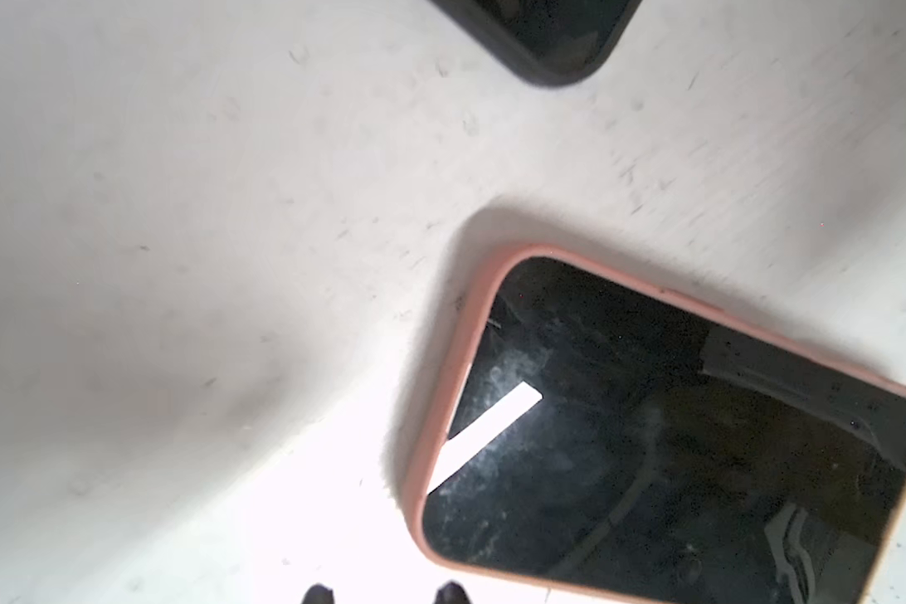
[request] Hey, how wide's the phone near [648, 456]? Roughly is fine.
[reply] 7 centimeters
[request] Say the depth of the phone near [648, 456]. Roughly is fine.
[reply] 14 centimeters
